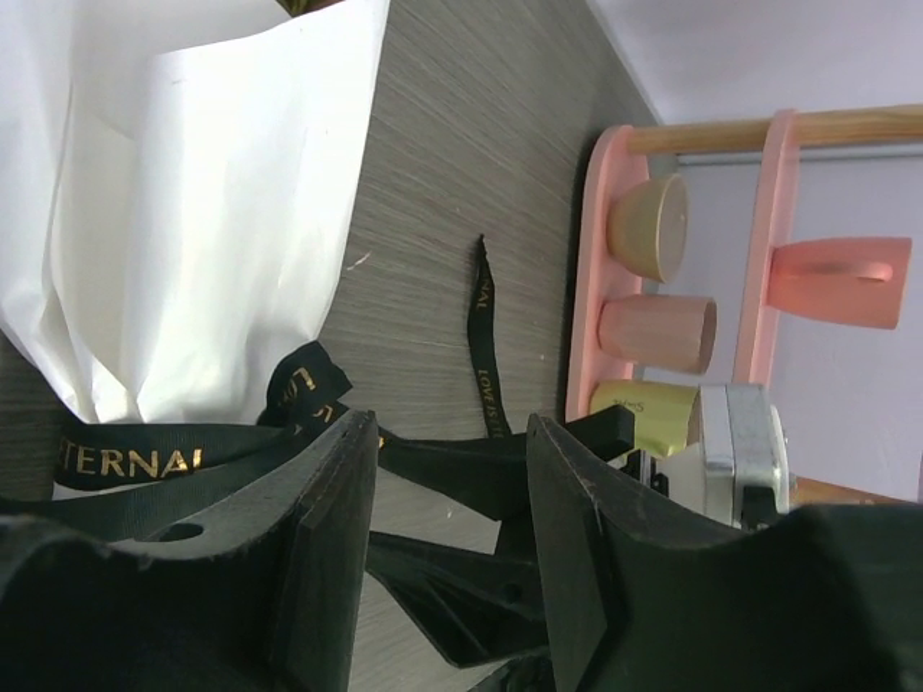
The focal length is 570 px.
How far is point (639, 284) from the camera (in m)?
0.694
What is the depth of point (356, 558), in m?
0.119
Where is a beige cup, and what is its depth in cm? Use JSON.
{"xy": [645, 237], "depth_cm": 57.3}
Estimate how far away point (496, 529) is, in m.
0.558
